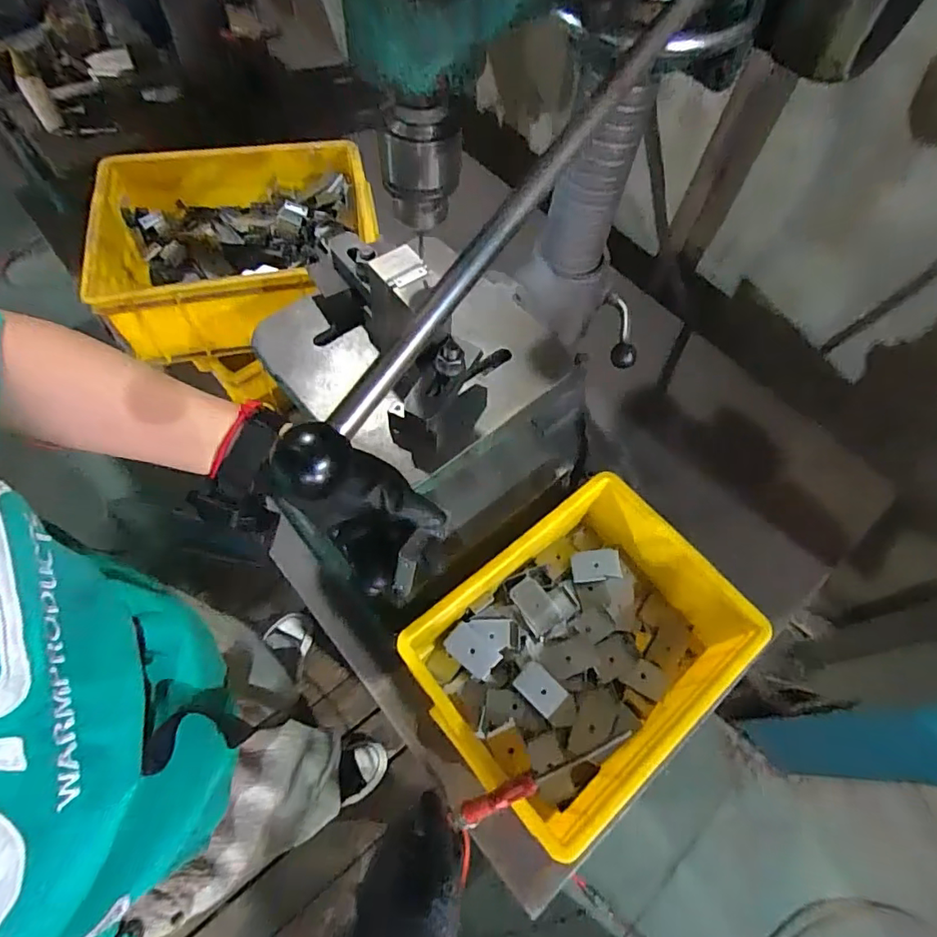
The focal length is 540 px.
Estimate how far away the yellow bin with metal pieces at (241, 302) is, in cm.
72.4
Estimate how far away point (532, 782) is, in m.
0.465
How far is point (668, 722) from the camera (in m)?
0.578
